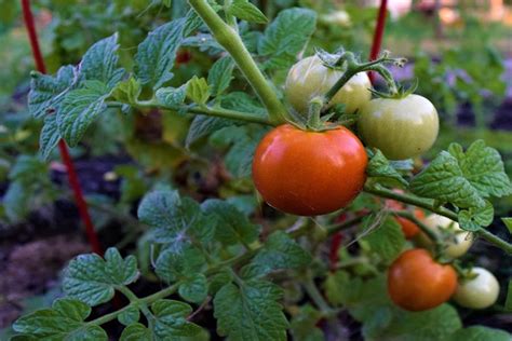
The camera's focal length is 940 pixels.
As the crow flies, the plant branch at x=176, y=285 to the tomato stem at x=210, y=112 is 0.132 m.
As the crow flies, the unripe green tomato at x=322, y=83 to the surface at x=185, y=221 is 0.185 m.
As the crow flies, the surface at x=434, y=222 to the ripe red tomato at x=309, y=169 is 0.259 m.
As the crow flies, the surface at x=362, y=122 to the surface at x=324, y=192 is 0.062 m.
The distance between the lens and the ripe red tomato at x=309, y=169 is 0.548 m.
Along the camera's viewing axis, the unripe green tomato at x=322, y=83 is 0.579 m out.
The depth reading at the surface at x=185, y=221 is 0.709 m.
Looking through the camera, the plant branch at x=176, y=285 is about 0.658 m away.
